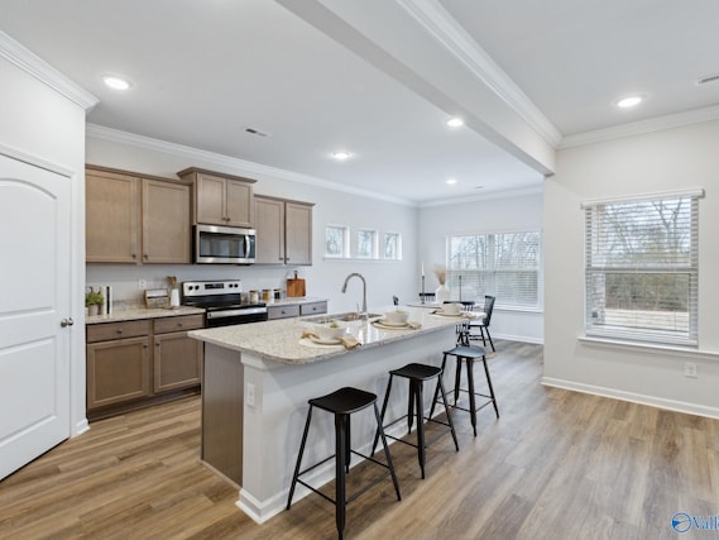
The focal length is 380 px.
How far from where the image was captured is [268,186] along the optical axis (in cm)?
535

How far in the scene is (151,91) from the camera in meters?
2.94

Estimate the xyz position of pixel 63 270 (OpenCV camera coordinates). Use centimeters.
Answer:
(-219, 0, 275)

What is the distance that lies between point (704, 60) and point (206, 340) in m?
3.76

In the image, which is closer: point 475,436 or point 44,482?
point 44,482

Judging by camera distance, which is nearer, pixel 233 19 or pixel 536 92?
pixel 233 19

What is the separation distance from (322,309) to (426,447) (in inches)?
112

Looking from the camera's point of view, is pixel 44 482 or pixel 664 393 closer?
pixel 44 482

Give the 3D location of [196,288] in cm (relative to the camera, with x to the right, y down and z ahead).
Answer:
(-187, 22, 429)

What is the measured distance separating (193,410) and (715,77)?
16.4 ft

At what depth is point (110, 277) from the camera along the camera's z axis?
12.3 ft

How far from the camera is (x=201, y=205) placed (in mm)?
4132

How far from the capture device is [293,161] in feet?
16.3

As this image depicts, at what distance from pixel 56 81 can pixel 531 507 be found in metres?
4.10

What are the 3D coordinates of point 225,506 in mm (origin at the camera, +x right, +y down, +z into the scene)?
(-746, 1309, 2094)

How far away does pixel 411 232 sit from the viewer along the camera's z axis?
8164mm

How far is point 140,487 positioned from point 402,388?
6.25 feet

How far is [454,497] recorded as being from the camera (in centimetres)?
224

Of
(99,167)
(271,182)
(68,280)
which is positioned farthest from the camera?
(271,182)

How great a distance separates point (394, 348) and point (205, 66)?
245 centimetres

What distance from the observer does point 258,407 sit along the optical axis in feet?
6.63

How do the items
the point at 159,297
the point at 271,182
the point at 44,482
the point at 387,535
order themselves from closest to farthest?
the point at 387,535, the point at 44,482, the point at 159,297, the point at 271,182

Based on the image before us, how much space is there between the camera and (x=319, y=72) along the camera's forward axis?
2719 mm
